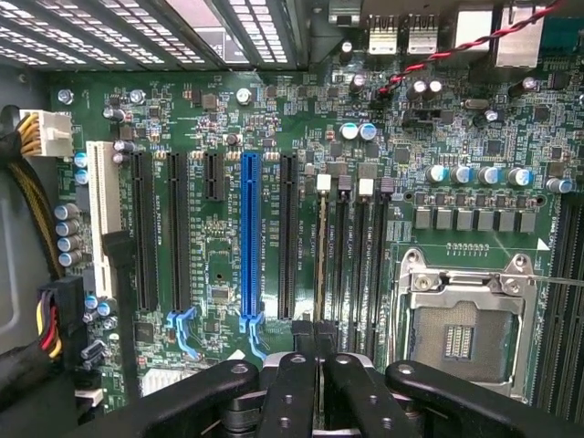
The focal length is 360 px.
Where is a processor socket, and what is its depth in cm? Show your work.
Location: (469, 318)
Endpoints: (393, 316), (532, 328)
Apparent span = √((532 - 393)² + (328 - 316)²) = 140 px
Actual span ≈ 7.4 cm
Distance = focal length · actual span / apparent span = 360 · 7.4 / 140 = 19.0 cm
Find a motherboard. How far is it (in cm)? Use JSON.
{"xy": [280, 200], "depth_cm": 18.6}
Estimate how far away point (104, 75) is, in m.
0.192
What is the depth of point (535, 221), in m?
0.183
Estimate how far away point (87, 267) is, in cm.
21.0
